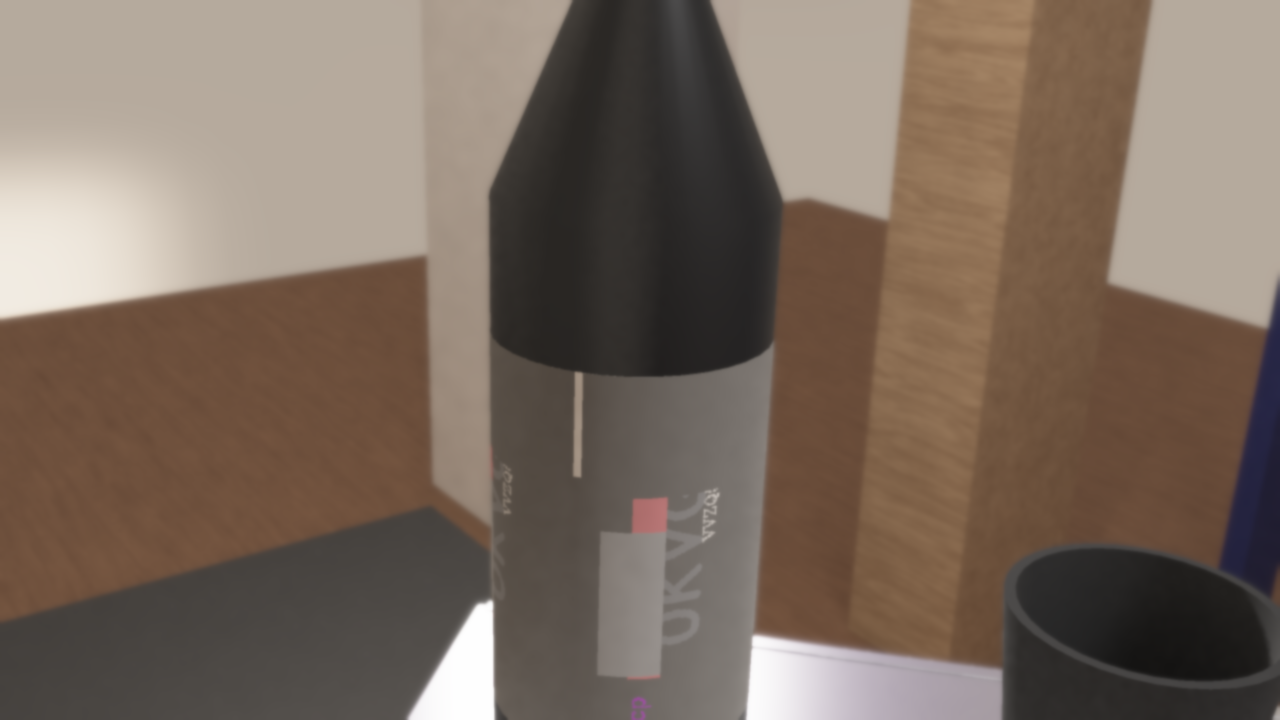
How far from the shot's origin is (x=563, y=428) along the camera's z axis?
1.049 feet

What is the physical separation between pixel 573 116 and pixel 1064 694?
0.590ft

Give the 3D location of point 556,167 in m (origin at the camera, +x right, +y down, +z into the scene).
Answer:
(-0.020, -0.045, 0.305)

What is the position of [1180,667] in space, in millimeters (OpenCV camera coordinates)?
(147, 84, 354)

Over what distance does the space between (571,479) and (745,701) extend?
0.10m

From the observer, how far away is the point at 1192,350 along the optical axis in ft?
14.89

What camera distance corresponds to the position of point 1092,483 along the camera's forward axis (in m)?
3.47

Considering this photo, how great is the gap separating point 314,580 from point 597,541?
0.95m

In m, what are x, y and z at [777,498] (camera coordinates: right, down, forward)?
(0.352, 0.355, 3.322)

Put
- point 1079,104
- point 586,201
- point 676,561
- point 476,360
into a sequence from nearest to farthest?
point 586,201 < point 676,561 < point 1079,104 < point 476,360

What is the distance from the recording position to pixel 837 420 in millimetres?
3830

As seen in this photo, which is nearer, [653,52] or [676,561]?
[653,52]

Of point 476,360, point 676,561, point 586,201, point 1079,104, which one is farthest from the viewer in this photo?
point 476,360

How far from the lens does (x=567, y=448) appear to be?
0.32m

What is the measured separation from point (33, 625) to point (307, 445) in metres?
2.45

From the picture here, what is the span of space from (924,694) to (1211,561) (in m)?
2.93

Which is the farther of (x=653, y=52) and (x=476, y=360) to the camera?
(x=476, y=360)

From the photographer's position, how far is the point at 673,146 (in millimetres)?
301

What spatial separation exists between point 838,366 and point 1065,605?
12.957 ft

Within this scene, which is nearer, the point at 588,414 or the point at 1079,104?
the point at 588,414

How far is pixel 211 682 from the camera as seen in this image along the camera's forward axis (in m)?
1.05

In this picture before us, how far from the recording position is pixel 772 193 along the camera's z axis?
321 millimetres

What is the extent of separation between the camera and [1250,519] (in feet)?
8.99
